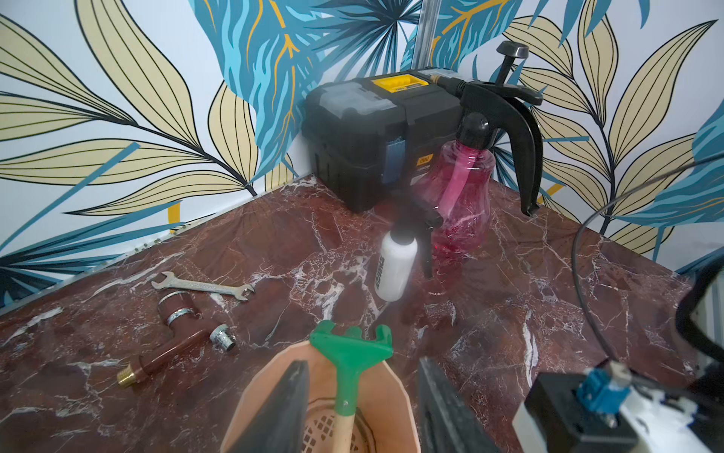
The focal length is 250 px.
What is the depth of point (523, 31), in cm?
54.7
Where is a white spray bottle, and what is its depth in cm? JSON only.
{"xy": [394, 267], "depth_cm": 34.2}
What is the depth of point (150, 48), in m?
0.340
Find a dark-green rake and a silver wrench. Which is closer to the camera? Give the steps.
Dark-green rake: at (350, 352), depth ≈ 21.6 cm
Silver wrench: at (202, 285), depth ≈ 38.2 cm
Depths: 21.6 < 38.2
Closer to the camera: dark-green rake
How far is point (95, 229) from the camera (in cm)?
38.9
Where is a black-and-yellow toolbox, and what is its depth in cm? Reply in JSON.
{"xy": [353, 137], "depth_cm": 42.0}
